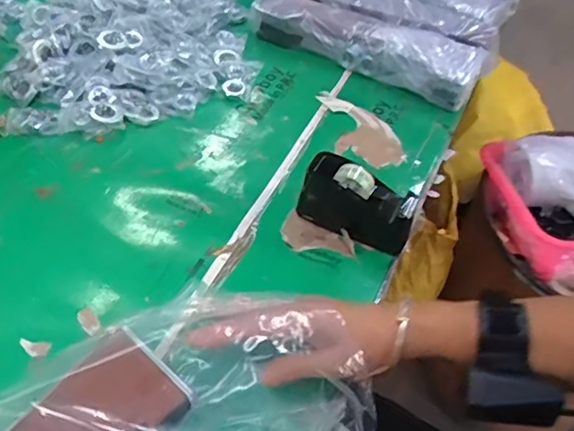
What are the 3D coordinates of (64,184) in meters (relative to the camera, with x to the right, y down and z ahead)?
(-0.233, -0.032, 0.599)

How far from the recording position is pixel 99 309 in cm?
51.2

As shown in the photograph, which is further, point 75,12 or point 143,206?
point 75,12

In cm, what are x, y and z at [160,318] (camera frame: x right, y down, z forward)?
(-11.0, 8.9, 49.6)

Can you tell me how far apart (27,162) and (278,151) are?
0.27 metres

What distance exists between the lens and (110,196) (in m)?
0.59

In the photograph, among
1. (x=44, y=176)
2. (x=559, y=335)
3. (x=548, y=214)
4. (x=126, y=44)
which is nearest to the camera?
(x=559, y=335)

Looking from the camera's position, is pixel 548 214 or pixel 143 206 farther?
pixel 548 214

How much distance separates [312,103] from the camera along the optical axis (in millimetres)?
691

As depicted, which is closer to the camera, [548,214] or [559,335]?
[559,335]

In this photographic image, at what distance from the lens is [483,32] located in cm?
72.4

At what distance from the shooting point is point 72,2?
0.75 metres

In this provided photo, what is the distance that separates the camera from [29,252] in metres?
0.56

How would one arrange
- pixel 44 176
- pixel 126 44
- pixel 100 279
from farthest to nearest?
1. pixel 126 44
2. pixel 44 176
3. pixel 100 279

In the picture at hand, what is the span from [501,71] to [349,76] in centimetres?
51.8

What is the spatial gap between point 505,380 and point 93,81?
1.771ft

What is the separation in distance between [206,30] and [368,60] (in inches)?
8.59

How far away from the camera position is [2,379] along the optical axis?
1.526 ft

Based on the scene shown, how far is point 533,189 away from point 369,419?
520 millimetres

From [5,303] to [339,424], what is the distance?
1.033 feet

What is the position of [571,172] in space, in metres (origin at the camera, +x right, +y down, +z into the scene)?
(0.399, -0.060, 0.790)

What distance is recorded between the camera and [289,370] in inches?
17.34

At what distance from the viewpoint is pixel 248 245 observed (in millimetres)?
563
